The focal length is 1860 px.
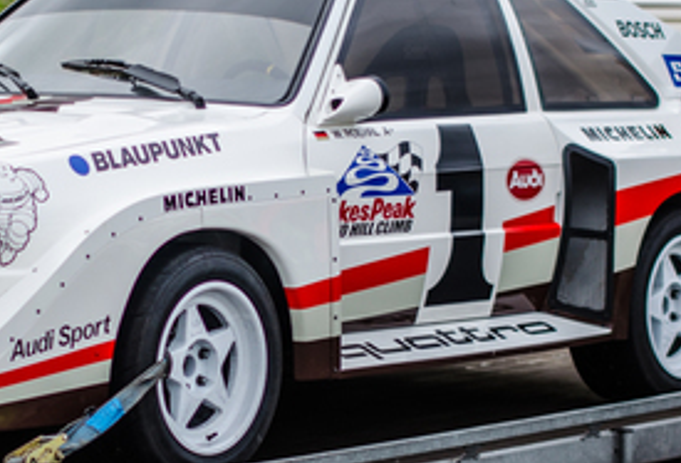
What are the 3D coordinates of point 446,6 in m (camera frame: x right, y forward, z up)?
(0.38, 6.64, 0.80)

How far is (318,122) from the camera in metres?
5.87

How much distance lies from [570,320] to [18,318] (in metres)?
2.59

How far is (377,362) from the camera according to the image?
237 inches

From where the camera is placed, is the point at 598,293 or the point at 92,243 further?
the point at 598,293

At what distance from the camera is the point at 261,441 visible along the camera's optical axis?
575 centimetres

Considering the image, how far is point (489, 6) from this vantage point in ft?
22.3

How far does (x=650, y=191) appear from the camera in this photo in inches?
279

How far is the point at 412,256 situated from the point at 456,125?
1.75 feet

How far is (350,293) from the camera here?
19.4 feet

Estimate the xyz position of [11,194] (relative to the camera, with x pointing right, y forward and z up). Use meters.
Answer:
(-0.87, 4.88, 0.10)

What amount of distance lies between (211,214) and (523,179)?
5.14 ft

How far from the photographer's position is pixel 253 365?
556cm

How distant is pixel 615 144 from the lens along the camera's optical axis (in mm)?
6984

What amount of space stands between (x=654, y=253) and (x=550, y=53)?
86 centimetres

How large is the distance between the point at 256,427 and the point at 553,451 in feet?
3.60

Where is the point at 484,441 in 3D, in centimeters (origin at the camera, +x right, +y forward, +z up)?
(44, 584, -65)

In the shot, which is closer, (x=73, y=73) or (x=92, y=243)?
(x=92, y=243)

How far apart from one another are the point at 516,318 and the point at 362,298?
2.68 ft

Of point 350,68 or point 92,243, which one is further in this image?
point 350,68

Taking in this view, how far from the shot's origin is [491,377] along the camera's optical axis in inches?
309
